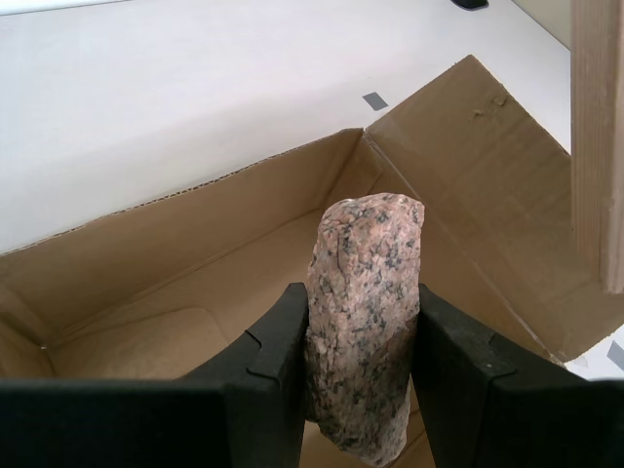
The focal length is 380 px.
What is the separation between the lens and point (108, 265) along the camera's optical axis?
0.665 ft

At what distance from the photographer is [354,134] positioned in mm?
262

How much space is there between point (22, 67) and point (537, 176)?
0.41 m

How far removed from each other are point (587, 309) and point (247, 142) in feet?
0.97

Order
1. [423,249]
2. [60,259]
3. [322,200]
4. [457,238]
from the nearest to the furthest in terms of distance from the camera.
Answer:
1. [60,259]
2. [457,238]
3. [423,249]
4. [322,200]

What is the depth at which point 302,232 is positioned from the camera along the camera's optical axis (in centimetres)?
32.9

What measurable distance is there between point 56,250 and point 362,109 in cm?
35.1

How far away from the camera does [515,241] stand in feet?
0.72

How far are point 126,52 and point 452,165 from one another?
0.34 metres

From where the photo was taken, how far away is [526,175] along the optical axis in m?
0.20

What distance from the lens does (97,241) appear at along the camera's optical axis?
178 millimetres

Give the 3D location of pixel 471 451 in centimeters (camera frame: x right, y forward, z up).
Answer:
(2.6, 6.5, -3.6)

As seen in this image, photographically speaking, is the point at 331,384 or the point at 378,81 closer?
the point at 331,384

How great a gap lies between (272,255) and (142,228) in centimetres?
12.9

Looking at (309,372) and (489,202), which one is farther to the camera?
(489,202)

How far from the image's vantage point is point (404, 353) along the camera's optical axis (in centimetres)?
8.5

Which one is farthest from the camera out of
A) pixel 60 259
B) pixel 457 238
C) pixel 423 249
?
pixel 423 249

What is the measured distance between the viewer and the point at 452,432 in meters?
0.07

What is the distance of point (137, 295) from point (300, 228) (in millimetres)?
137

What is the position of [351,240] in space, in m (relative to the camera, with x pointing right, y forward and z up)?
(0.007, 0.078, 0.000)

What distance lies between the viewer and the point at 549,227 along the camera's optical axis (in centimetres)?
20.5

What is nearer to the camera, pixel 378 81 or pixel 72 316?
pixel 72 316

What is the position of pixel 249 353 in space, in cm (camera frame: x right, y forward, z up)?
(-1.2, 6.6, -1.9)
